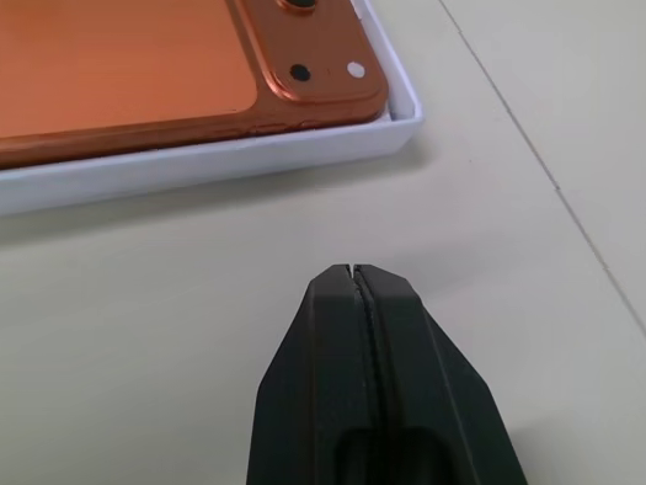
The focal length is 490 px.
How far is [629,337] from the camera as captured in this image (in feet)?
0.626

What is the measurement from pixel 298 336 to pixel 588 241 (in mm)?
178

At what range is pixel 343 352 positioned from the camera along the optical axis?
0.066 meters

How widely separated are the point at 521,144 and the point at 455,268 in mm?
79

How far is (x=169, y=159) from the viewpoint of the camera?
13.9 centimetres

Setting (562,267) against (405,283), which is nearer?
(405,283)

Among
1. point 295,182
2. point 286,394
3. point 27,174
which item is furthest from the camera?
point 295,182

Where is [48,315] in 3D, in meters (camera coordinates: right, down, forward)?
(-0.073, 0.020, 0.126)

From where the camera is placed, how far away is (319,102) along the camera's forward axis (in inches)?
6.44

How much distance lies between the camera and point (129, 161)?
133 millimetres

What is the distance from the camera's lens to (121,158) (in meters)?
0.133

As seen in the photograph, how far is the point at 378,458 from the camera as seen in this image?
61mm

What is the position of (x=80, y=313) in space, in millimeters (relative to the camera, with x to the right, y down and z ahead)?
(-66, 19, 129)

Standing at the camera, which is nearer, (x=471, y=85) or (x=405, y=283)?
(x=405, y=283)

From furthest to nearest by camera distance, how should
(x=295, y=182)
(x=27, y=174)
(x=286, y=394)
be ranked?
(x=295, y=182), (x=27, y=174), (x=286, y=394)

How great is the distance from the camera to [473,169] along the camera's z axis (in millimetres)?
202

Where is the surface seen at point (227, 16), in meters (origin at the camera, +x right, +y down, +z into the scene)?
(-0.033, -0.079, 0.168)

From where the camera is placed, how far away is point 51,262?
131mm

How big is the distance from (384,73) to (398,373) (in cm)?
14.2

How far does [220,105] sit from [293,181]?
0.036 m

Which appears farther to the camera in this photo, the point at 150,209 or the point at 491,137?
the point at 491,137

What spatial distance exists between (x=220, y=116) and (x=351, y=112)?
0.046 meters

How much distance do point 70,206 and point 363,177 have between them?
0.099 m
